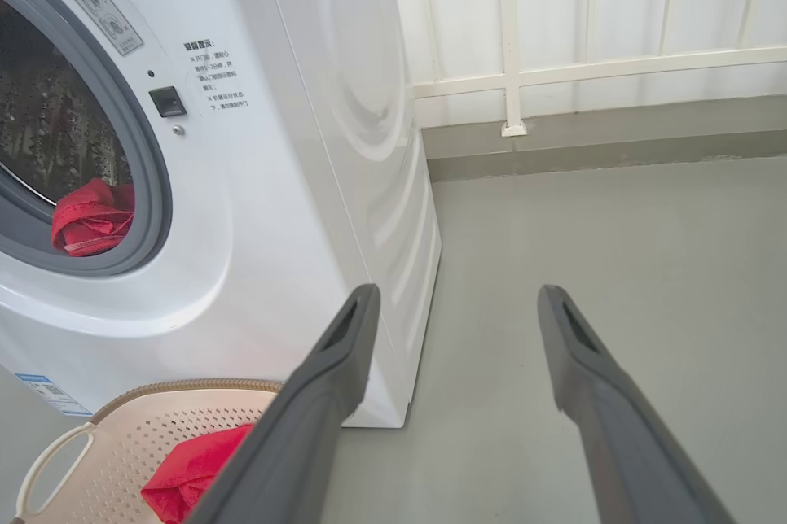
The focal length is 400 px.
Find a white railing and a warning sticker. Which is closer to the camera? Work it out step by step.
White railing: at (513, 78), depth: about 99.3 cm
Warning sticker: at (35, 381), depth: about 56.4 cm
Depths: 56.4 < 99.3
Closer to the camera: warning sticker
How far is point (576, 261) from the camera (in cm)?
73.4
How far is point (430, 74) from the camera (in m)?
1.066
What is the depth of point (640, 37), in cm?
96.8
